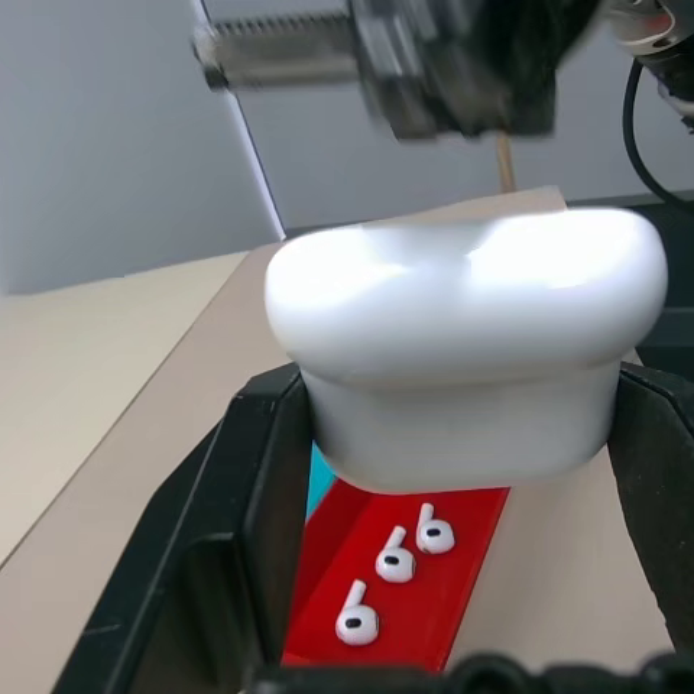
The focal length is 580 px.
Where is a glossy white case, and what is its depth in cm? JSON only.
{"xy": [457, 350], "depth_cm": 7.4}
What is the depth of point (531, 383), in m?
0.083
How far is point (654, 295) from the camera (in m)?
0.075
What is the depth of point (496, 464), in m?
0.092
